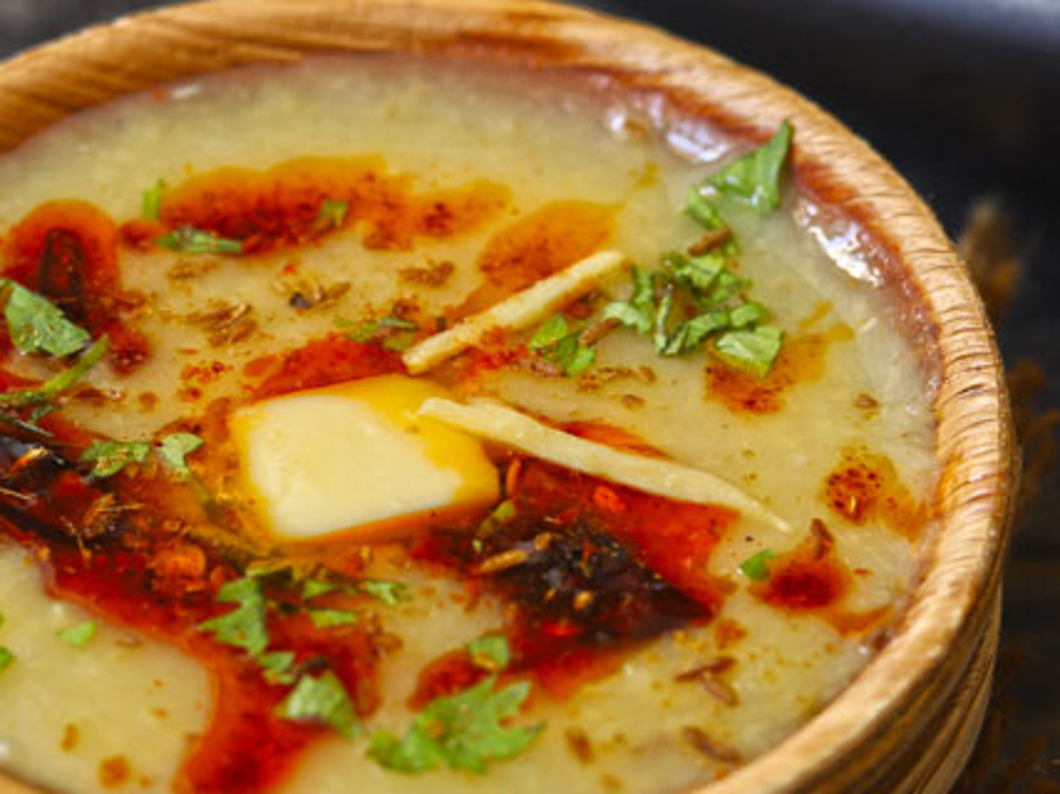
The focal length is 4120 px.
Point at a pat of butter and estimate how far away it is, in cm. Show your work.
Location: (356, 457)
Opposite edges: (239, 455), (490, 462)
Span in pixels = √((490 − 239)² + (462 − 455)²) = 251 px
True span ≈ 2.3 cm
Depth = focal length × true span / span in pixels = 4120 × 2.3 / 251 = 37.8 cm
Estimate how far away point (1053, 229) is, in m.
0.488
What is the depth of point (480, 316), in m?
0.396
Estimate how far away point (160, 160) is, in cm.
41.4
